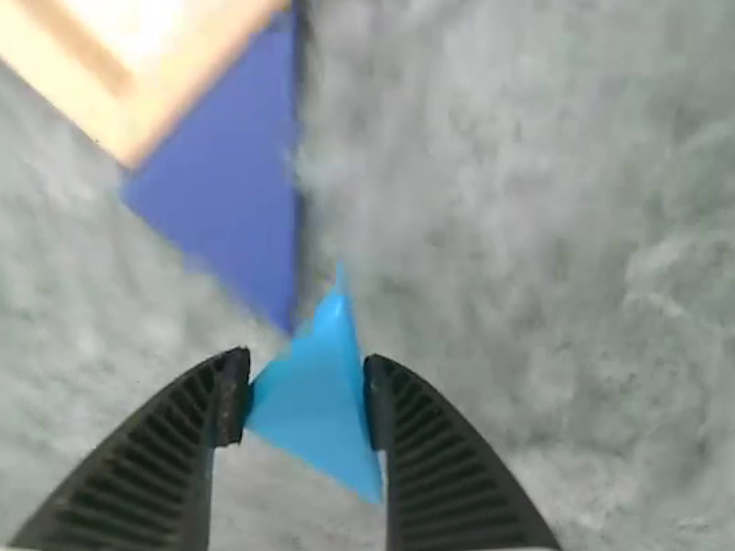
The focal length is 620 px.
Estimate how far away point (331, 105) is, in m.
0.123
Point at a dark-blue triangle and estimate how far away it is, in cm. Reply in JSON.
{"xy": [234, 198], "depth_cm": 12.3}
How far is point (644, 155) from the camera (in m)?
0.129
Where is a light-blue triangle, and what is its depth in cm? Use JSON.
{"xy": [316, 398], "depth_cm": 11.6}
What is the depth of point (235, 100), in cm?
11.6
